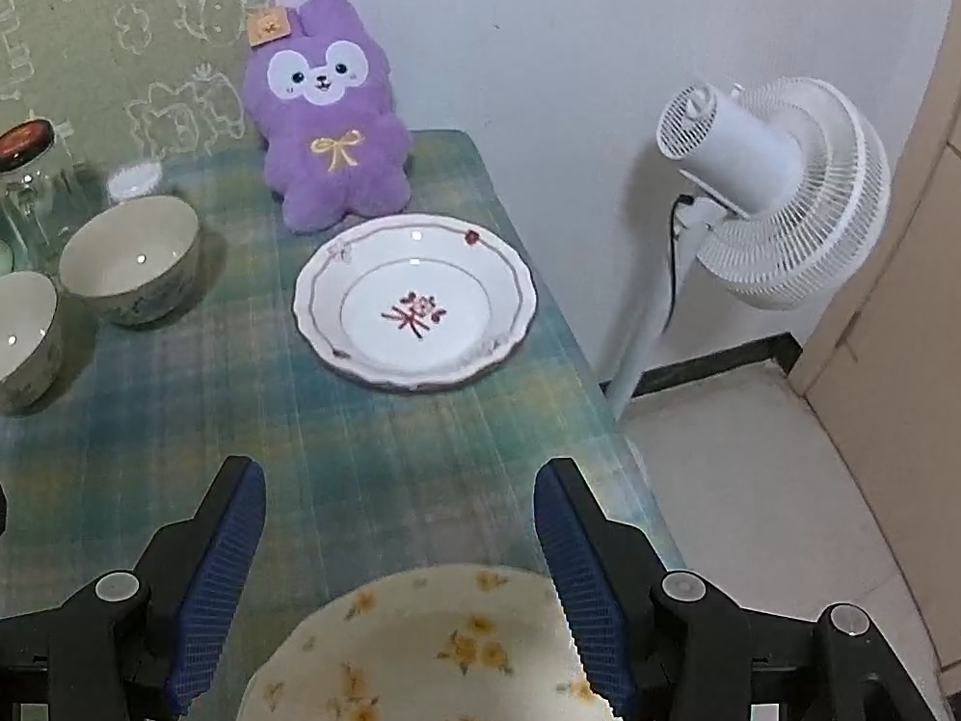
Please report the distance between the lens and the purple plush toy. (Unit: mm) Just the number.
490
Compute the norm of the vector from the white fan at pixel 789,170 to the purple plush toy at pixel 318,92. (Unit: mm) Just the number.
504
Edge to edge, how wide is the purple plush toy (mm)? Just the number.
123
